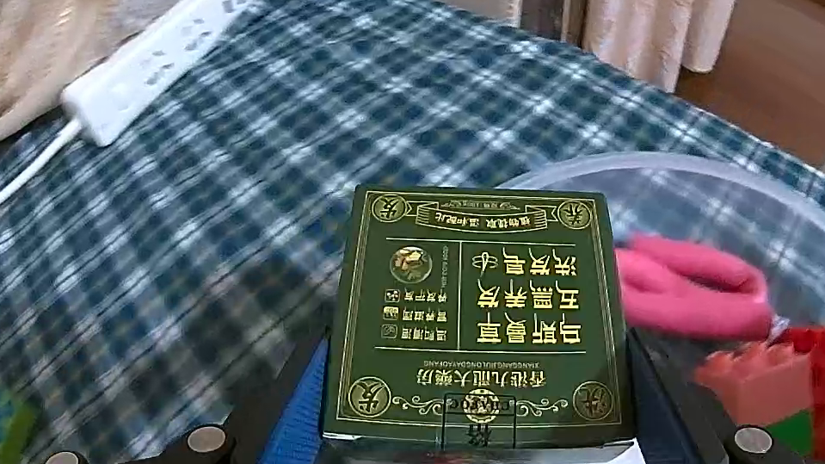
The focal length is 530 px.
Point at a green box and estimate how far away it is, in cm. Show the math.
Pixel: (477, 327)
Edges: (335, 320), (624, 330)
Apparent size = sqrt((624 - 335)^2 + (330 - 320)^2) = 289 px
True size ≈ 6.4 cm
Distance = focal length * true size / apparent size = 530 * 6.4 / 289 = 11.7 cm
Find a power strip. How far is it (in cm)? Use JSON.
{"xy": [114, 90], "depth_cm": 29.0}
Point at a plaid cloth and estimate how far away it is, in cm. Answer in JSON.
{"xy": [172, 257], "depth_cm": 23.7}
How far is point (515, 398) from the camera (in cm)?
10.3
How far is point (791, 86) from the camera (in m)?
1.501
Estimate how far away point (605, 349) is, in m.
0.110
